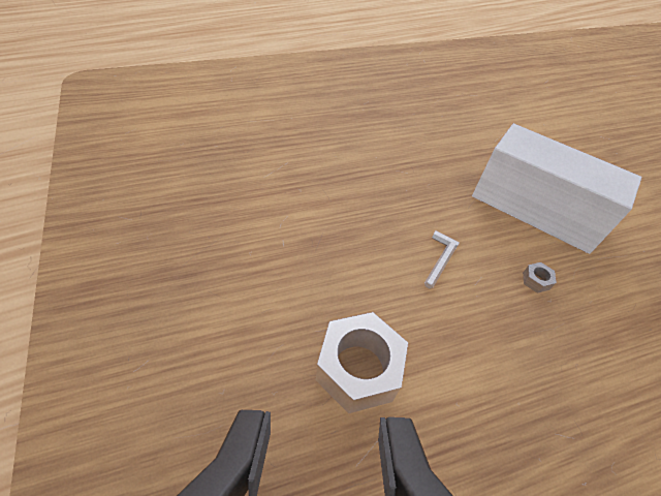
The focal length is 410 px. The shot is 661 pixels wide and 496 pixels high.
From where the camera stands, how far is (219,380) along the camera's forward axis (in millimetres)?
166

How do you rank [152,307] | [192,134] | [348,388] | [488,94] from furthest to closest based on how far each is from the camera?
[488,94] > [192,134] > [152,307] > [348,388]

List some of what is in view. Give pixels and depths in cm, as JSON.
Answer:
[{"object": "hex key", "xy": [442, 259], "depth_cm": 20.7}, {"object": "block", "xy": [557, 188], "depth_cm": 20.9}, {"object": "nut", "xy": [371, 340], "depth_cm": 17.2}]

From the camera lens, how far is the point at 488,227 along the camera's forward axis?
0.229m

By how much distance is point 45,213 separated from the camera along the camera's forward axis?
212 millimetres

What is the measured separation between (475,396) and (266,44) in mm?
307

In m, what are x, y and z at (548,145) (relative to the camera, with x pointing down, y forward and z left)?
(-0.055, 0.220, -0.117)

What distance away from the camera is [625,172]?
21.1cm

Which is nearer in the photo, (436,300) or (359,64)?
(436,300)

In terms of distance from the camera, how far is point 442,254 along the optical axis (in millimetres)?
211

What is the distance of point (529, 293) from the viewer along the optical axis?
0.203 meters

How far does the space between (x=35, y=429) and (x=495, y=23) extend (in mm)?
464

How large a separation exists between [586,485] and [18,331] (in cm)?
23.3

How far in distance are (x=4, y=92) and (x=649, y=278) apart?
406 millimetres

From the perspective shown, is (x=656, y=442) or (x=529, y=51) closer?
(x=656, y=442)

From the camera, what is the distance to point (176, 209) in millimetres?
220

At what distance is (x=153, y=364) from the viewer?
6.61 inches

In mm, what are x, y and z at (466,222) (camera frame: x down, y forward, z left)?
(-14, 230, -76)
